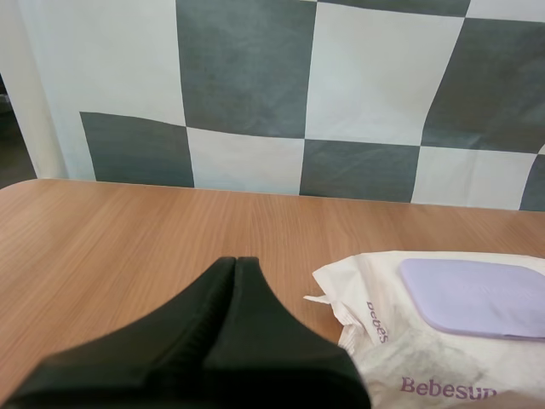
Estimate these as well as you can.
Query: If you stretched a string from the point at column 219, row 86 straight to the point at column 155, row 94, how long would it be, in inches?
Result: 3.2 in.
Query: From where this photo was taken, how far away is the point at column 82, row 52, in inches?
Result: 15.4 in.
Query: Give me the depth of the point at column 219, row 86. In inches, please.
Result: 16.0 in.
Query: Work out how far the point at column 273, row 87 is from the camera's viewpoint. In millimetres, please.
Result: 406 mm.
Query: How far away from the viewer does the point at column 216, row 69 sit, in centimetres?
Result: 39.6 cm.
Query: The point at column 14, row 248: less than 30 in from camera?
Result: Yep.
